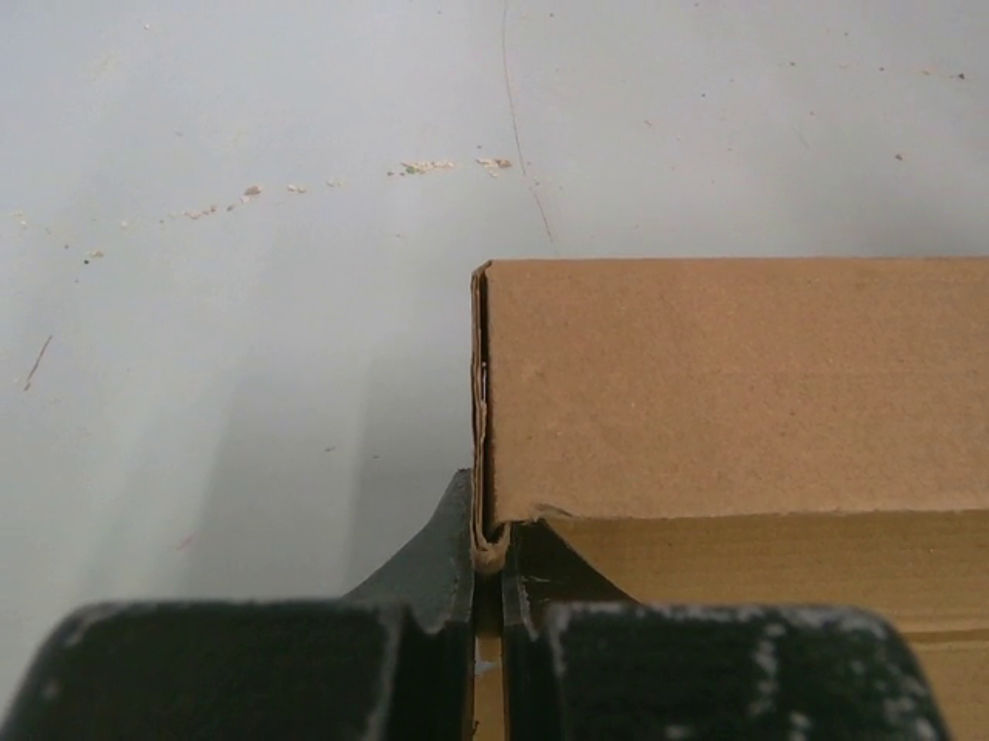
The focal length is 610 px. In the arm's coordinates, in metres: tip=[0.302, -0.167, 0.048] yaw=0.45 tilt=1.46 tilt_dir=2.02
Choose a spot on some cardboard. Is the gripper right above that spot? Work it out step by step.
Cardboard: pixel (739, 431)
Spot straight below the gripper: (492, 471)
Error right in the image: about 0.043 m
Error up in the image: about -0.015 m (as if seen from straight overhead; perspective puts the point's pixel above the landing spot)
Image right, in the arm's axes = (cos(yaw), sin(yaw)) = (cos(0.45), sin(0.45)) = (0.900, 0.435)
Image up, in the arm's axes = (-sin(yaw), cos(yaw)) = (-0.435, 0.900)
Move = error right * image right + error up * image up = 0.043 * (0.900, 0.435) + (-0.015) * (-0.435, 0.900) = (0.045, 0.005) m
Goal = tip + move = (0.302, -0.167) + (0.045, 0.005) = (0.347, -0.162) m
Distance to move = sqrt(0.045^2 + 0.005^2) = 0.045 m
Lined up (within 0.02 m)? 0.045 >= 0.02, so no
